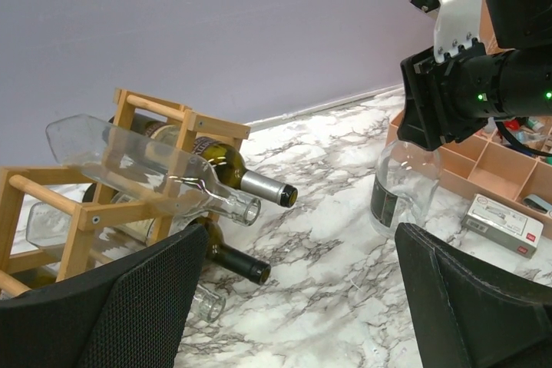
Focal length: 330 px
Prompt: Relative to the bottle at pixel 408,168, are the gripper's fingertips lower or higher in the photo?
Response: lower

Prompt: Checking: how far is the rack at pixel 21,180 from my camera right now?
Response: 32.3 centimeters

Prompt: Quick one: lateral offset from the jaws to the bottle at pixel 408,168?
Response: 13.3 centimeters to the right

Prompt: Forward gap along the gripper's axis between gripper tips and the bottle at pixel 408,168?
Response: 22.9 centimeters

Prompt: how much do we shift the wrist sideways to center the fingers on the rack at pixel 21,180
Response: 28.3 centimeters to the left

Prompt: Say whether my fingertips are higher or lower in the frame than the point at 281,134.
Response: lower

